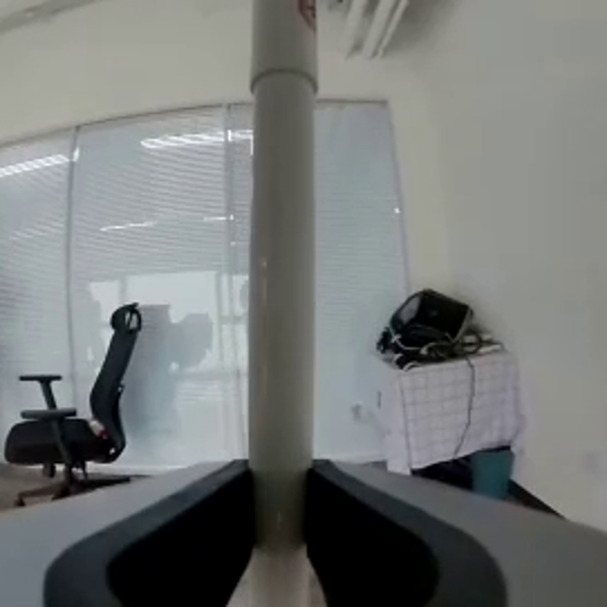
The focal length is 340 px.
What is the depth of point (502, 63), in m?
1.229
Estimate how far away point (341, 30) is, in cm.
206.8
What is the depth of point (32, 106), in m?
2.001
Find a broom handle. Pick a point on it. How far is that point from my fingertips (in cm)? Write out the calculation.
Where the fingertips would meet: at (266, 458), depth ≈ 10.7 cm
Broom handle: at (281, 294), depth ≈ 9.8 cm
Ahead = object depth - fingertip depth = 9.8 - 10.7 = -0.9 cm
Right of the fingertips ≈ 0.5 cm
Down from the fingertips ≈ -5.4 cm
Total distance = sqrt(ahead^2 + right^2 + down^2) = sqrt((-0.9)^2 + 0.5^2 + (-5.4)^2) = 5.5 cm
